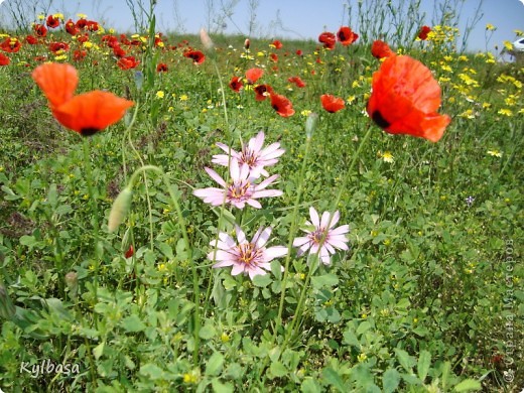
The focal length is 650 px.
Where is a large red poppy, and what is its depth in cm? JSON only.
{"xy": [80, 105], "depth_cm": 29.5}
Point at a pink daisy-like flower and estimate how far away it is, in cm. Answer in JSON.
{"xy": [237, 187], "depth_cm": 42.2}
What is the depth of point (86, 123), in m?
0.308
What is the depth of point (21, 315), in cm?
36.7
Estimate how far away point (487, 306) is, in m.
0.467
